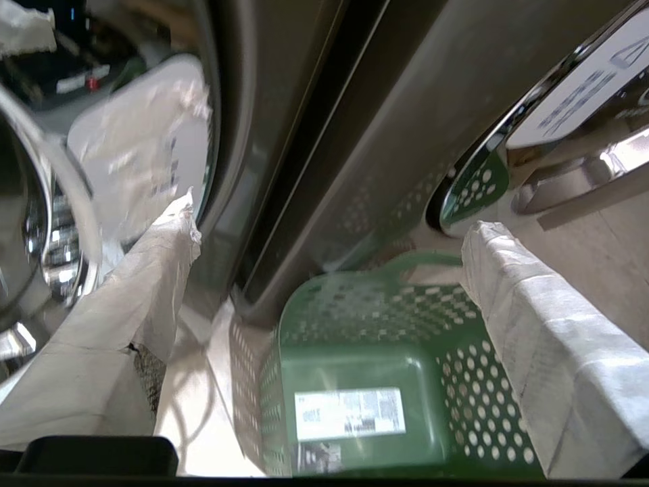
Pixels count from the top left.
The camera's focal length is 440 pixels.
Depth reading at the basket at pixel x=372, y=379?
A) 1606 millimeters B) 373 millimeters C) 774 millimeters D) 3332 millimeters
Answer: C) 774 millimeters
Which is at less depth: point x=368, y=461 or point x=291, y=299?
A) point x=291, y=299 B) point x=368, y=461
Answer: A) point x=291, y=299
Distance of point x=608, y=266 from the lens?
A) 280 millimeters B) 141 millimeters C) 555 millimeters D) 1100 millimeters
Answer: D) 1100 millimeters
How much further from the camera does point x=597, y=233 appear to be than point x=368, y=281?
A) 398 millimeters B) 896 millimeters C) 597 millimeters
Answer: C) 597 millimeters
